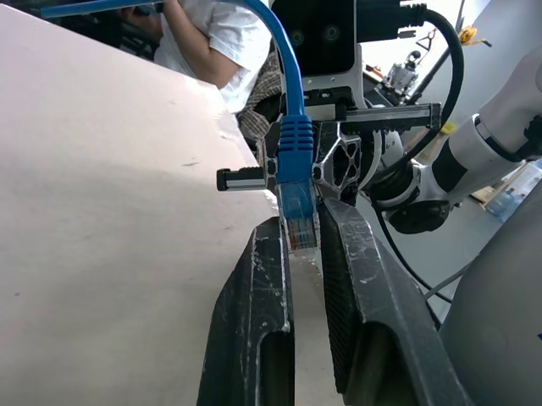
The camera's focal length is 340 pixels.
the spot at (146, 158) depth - 34.5 cm
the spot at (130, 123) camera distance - 38.7 cm
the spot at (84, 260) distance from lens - 21.2 cm
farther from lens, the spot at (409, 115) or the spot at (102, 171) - the spot at (102, 171)
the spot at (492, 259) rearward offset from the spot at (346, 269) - 23.8 cm
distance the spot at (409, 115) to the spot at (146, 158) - 26.9 cm
